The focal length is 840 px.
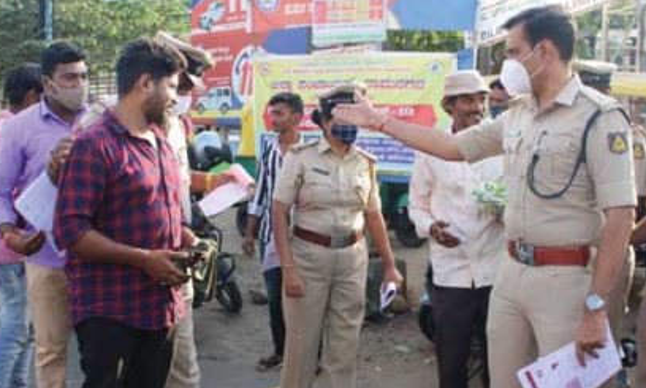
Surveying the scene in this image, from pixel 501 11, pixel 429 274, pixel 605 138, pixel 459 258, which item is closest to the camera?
pixel 605 138

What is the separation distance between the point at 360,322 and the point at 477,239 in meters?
0.83

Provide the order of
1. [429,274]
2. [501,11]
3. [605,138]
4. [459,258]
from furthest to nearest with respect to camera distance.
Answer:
[501,11] > [429,274] > [459,258] > [605,138]

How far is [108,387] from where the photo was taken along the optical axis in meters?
3.02

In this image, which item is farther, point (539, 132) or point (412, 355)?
point (412, 355)

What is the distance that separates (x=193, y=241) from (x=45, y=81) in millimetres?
1162

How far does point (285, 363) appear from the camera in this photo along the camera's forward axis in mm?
4320

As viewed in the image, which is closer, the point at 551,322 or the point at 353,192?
the point at 551,322

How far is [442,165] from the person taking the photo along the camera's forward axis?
156 inches

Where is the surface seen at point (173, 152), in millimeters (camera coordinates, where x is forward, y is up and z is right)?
(3407, 167, -608)

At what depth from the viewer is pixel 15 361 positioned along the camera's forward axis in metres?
4.31

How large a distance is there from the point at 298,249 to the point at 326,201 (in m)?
0.28

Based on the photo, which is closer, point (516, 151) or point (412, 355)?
point (516, 151)

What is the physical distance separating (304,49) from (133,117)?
22.3ft

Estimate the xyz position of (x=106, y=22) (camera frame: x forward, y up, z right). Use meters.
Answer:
(22.10, 4.47, -5.66)

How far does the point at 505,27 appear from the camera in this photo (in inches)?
120

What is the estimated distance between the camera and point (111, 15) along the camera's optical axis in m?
22.4

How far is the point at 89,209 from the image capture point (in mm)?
2862

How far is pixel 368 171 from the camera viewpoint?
173 inches

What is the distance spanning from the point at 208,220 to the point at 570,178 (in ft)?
10.2

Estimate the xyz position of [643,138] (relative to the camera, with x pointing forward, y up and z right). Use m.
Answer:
(4.99, 0.33, 1.90)

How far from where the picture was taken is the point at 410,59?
7653mm

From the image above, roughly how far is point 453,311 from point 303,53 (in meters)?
6.32
